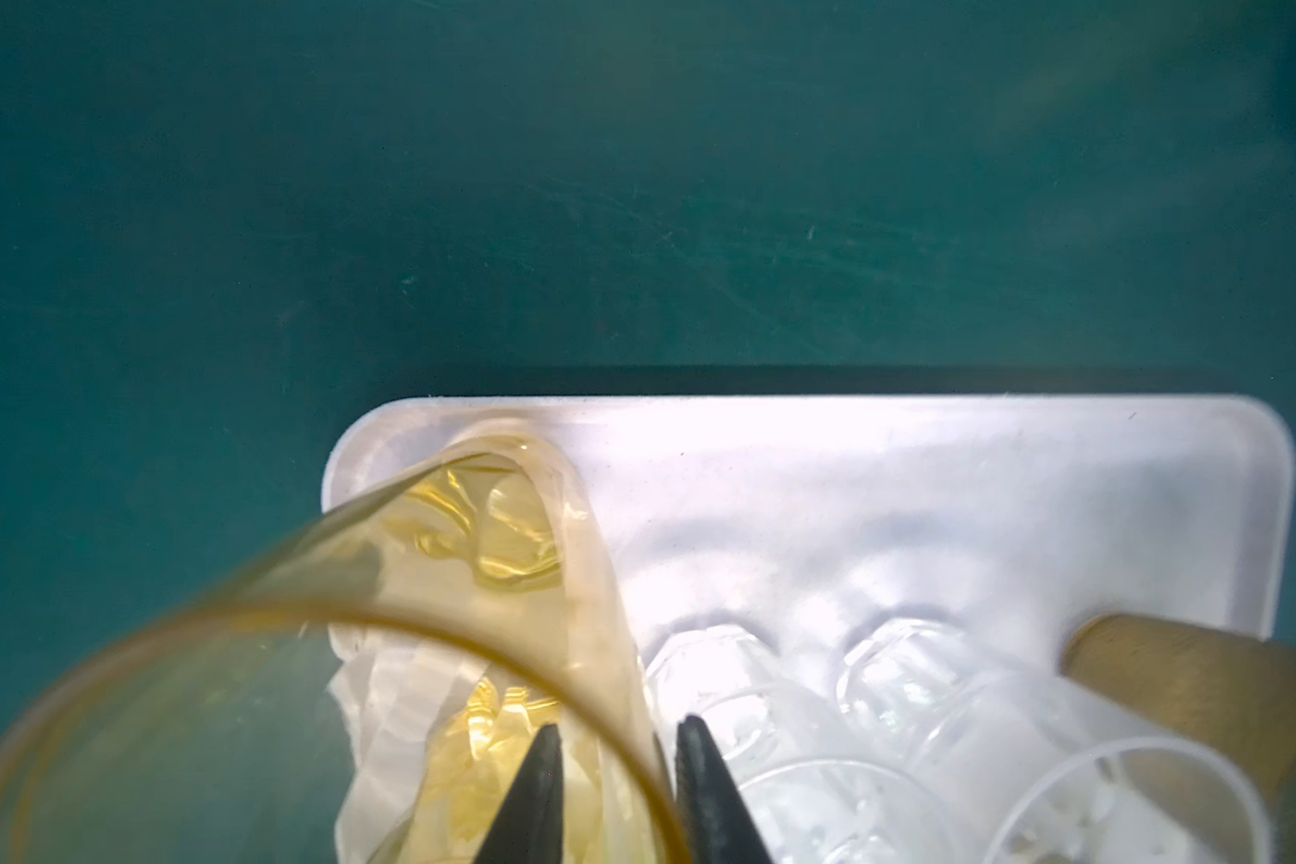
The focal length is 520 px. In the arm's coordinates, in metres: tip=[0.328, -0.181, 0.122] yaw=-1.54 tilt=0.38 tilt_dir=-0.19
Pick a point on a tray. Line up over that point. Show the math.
Tray: at (929, 498)
Going straight down, the gripper lands at: (588, 565)
Gap right in the image ≈ 0.138 m
Gap up in the image ≈ 0.019 m
Image right, in the arm's axes = (cos(yaw), sin(yaw)) = (cos(-1.54), sin(-1.54)) = (0.031, -1.000)
Image up, in the arm's axes = (-sin(yaw), cos(yaw)) = (1.000, 0.031)
Move = gap right × image right + gap up × image up = 0.138 × (0.031, -1.000) + 0.019 × (1.000, 0.031) = (0.023, -0.137) m
Goal = tip + move = (0.328, -0.181) + (0.023, -0.137) = (0.351, -0.318) m
Length of the move = √(0.023² + (-0.137)²) = 0.139 m
Lined up to begin with (within 0.02 m)? 0.139 ≥ 0.02, so no
